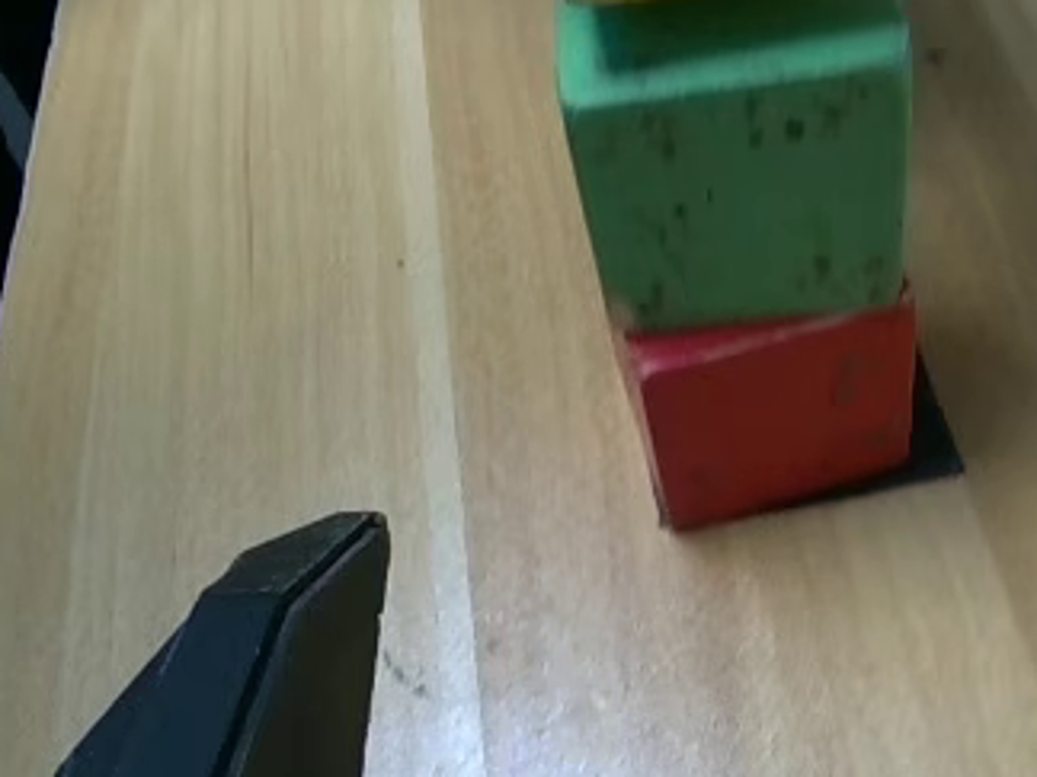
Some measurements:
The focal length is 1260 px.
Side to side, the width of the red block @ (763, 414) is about 40 mm.
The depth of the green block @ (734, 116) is 143 mm.
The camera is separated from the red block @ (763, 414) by 182 mm.
